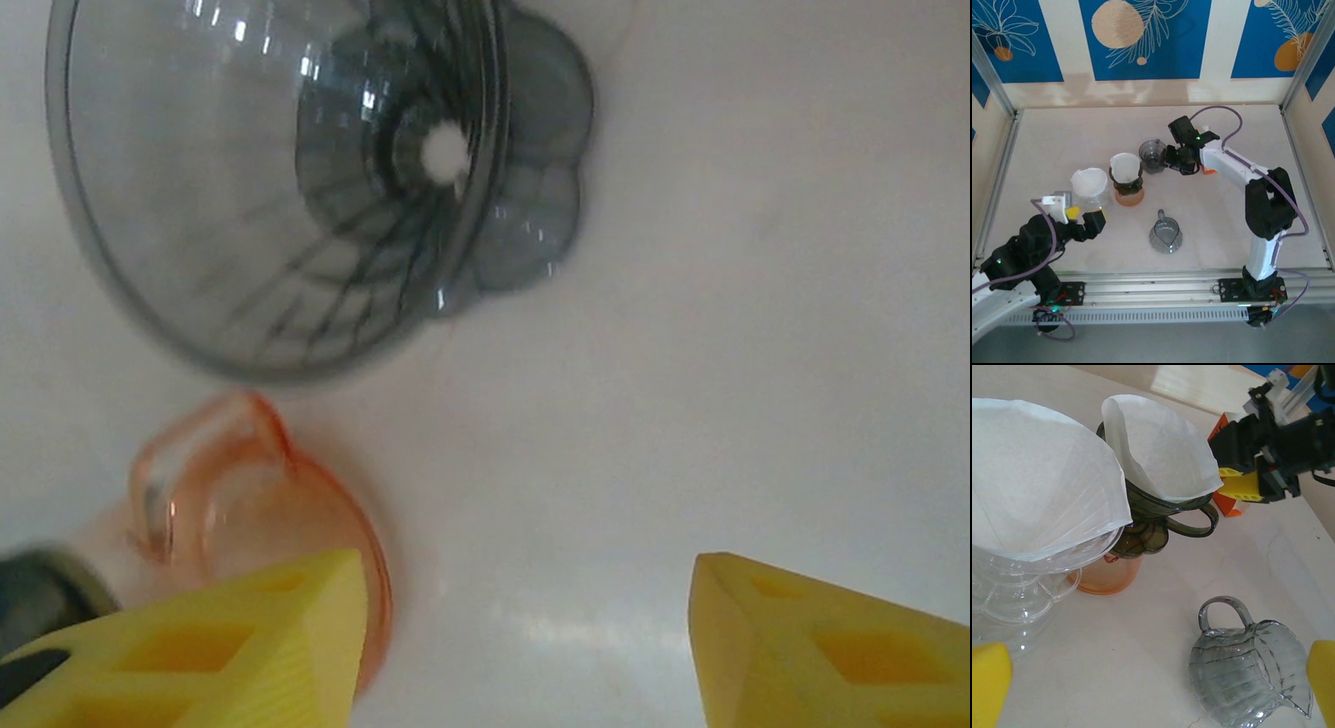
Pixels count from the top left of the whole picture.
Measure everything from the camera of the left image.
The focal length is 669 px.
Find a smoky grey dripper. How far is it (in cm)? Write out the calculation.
Pixel: (294, 142)
Edge pixels: (56, 160), (583, 160)
Size in the image = 583 - 56 = 527 px
Physical size ≈ 11.9 cm
Depth = focal length × physical size / size in the image = 669 × 11.9 / 527 = 15.1 cm
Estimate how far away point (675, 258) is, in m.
0.176
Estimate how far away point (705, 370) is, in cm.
17.8
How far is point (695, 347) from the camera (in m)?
0.178
